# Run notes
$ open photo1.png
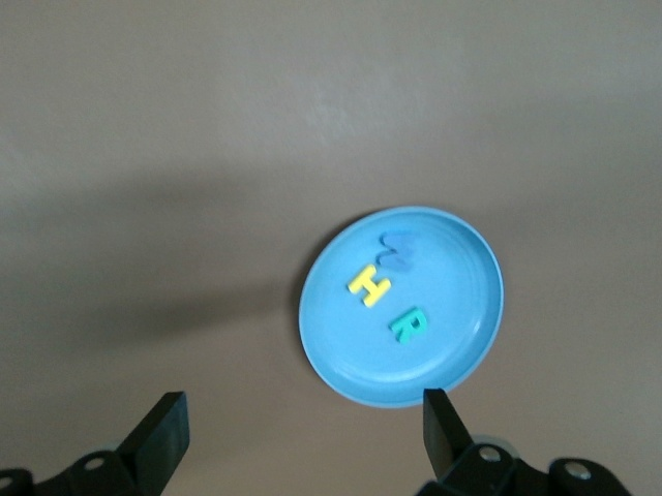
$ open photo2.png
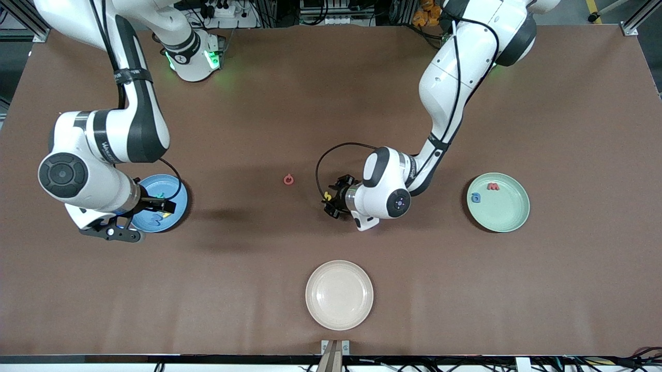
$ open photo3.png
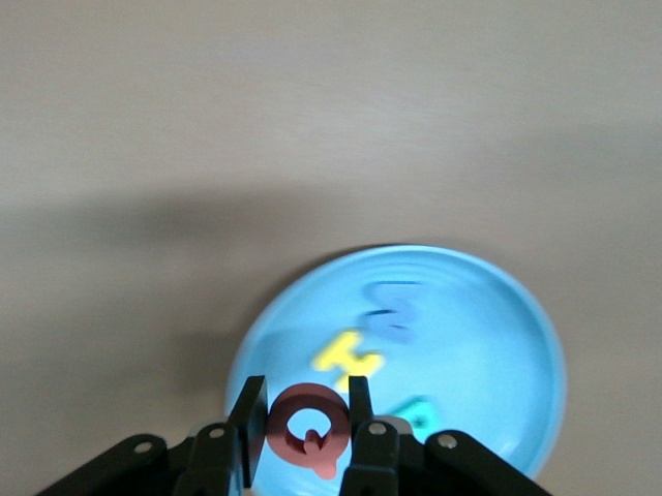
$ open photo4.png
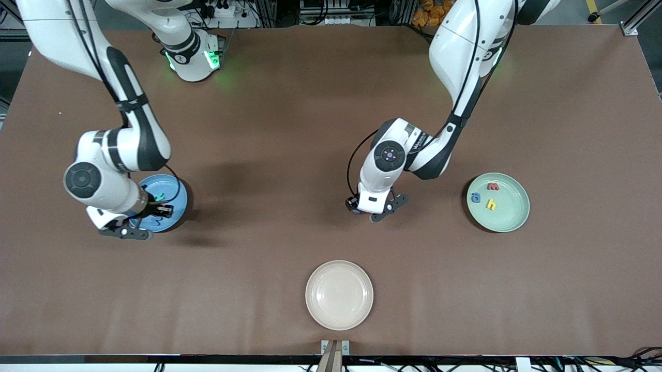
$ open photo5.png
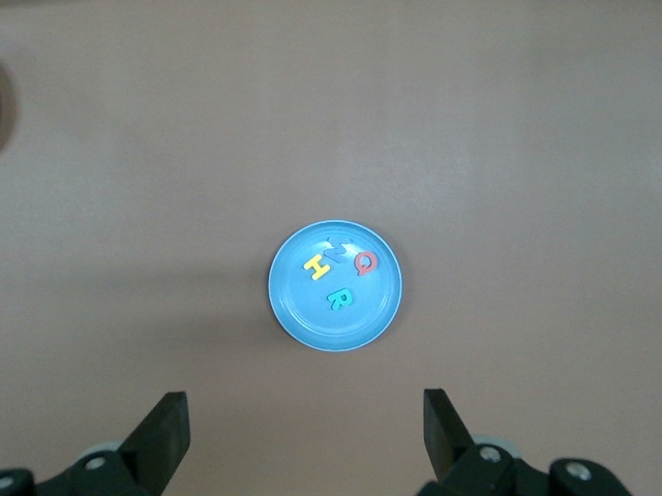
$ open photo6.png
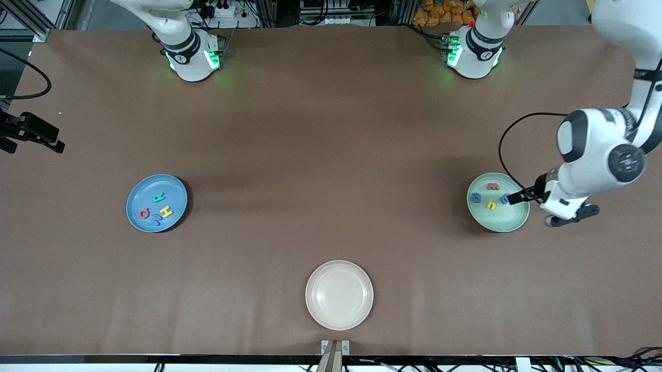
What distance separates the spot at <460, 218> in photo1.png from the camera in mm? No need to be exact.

~385 millimeters

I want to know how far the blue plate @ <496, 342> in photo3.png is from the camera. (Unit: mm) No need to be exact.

~251 millimeters

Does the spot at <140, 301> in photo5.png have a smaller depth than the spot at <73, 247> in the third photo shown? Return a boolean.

False

